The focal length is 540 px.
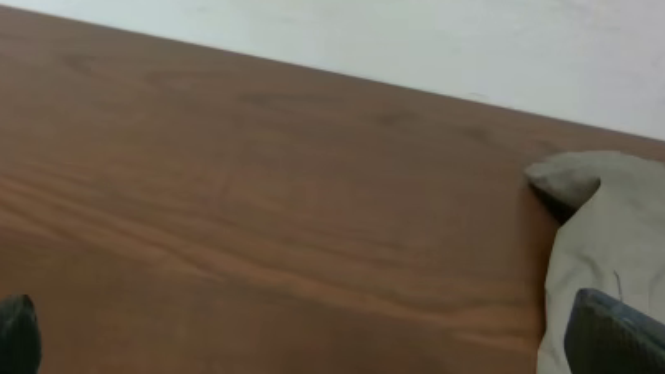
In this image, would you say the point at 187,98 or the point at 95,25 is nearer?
the point at 187,98

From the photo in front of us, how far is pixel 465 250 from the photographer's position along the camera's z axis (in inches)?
15.62

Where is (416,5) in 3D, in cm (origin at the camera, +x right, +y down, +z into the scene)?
(8.8, -19.2, 55.9)

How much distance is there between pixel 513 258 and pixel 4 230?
34.4 cm

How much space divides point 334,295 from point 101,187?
18.4cm

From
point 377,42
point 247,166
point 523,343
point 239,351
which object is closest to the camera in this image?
point 239,351

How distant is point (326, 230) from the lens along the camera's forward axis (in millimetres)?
386

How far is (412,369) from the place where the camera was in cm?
30.5

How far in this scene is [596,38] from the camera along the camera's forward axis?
1.821 feet

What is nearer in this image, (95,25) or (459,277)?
(459,277)

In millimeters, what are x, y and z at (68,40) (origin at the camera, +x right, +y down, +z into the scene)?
(-293, -162, 565)

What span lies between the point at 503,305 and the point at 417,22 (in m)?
0.33

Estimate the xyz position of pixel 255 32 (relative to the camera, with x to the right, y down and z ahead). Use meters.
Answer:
(-0.088, -0.177, 0.596)

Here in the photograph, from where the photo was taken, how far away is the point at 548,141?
0.56 metres

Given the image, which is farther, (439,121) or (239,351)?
(439,121)

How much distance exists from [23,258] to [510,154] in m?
0.42

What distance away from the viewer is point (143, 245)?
34.1cm

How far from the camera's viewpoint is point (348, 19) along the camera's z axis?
0.57 metres

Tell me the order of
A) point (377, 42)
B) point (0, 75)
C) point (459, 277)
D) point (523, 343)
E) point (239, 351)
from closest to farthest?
point (239, 351) → point (523, 343) → point (459, 277) → point (0, 75) → point (377, 42)

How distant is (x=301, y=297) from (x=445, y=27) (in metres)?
0.36

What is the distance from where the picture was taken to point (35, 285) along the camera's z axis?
0.30 meters

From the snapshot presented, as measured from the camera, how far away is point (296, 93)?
0.55m

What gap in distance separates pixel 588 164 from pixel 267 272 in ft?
0.83
